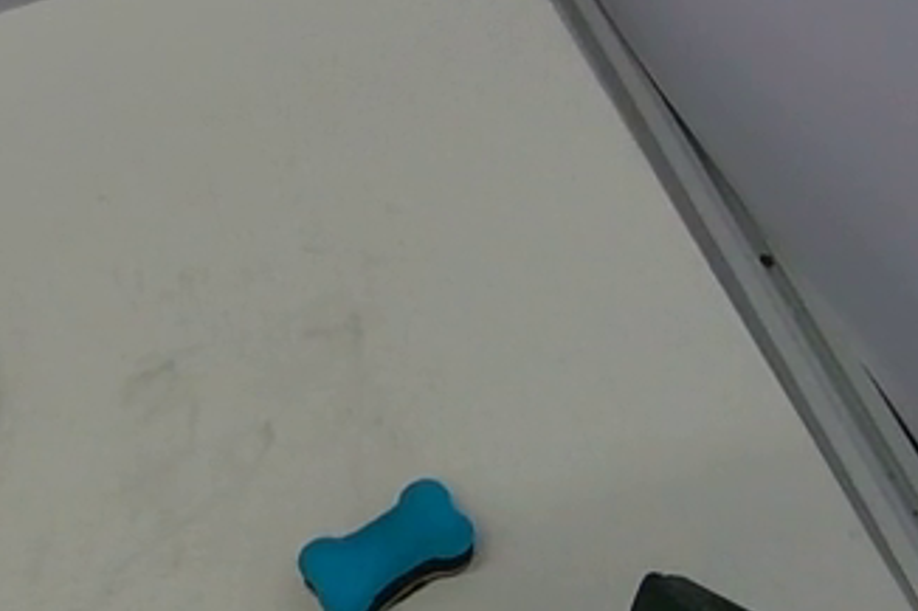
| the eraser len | 71 millimetres |
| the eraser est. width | 32 millimetres |
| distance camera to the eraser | 455 millimetres |
